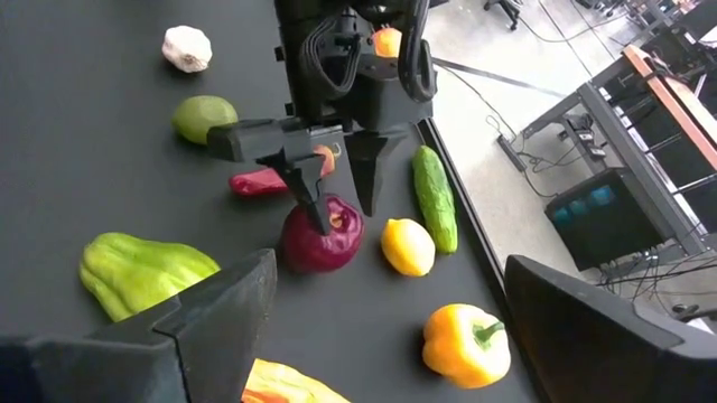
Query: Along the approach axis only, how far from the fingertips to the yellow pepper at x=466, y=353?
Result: About 6.6 inches, forward only.
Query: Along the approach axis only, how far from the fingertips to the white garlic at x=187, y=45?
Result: About 12.5 inches, forward only.
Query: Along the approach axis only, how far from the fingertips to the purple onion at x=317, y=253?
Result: About 7.0 inches, forward only.
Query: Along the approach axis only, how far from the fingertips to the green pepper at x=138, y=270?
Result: About 4.7 inches, forward only.
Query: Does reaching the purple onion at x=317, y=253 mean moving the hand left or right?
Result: Left for the purple onion at x=317, y=253.
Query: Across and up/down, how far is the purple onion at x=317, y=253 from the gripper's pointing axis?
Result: Aligning the claw with the purple onion at x=317, y=253 in the gripper's frame takes 1.9 inches to the left and 3.6 inches down.
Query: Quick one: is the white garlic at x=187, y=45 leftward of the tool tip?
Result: Yes.
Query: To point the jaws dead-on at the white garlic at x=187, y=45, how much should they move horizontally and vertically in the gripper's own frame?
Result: Move the gripper 7.7 inches to the left and 3.1 inches up.
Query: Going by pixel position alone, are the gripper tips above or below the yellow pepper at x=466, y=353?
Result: The gripper tips appear above the yellow pepper at x=466, y=353 in the picture.
